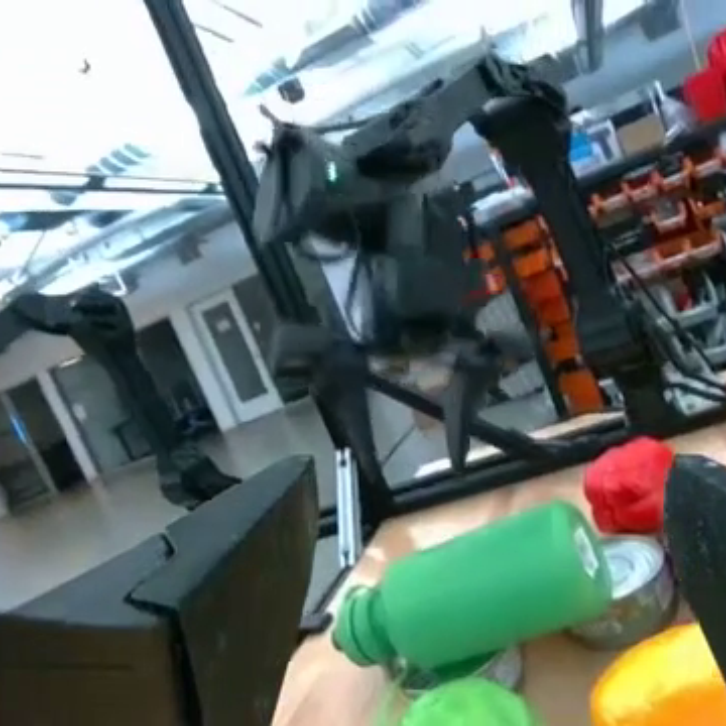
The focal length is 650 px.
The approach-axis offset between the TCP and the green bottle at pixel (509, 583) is 218 millimetres.
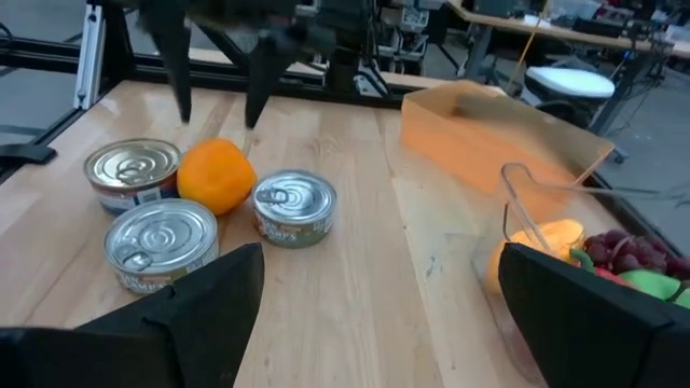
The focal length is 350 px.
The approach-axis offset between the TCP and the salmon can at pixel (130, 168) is 226 millimetres.
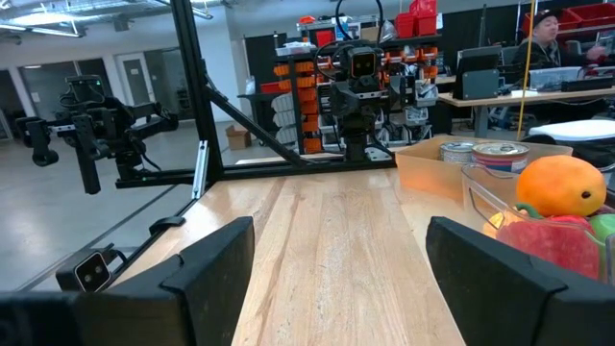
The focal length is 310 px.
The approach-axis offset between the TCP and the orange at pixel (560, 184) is 180 millimetres.
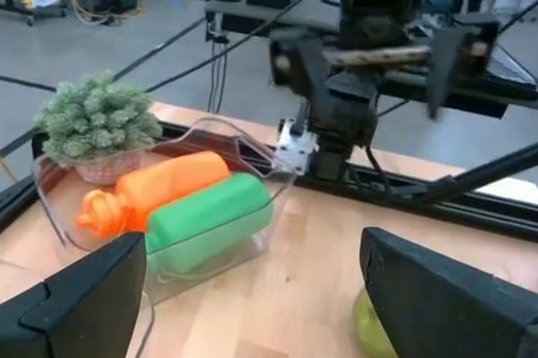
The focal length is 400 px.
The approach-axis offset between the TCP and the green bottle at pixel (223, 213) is 291 millimetres.
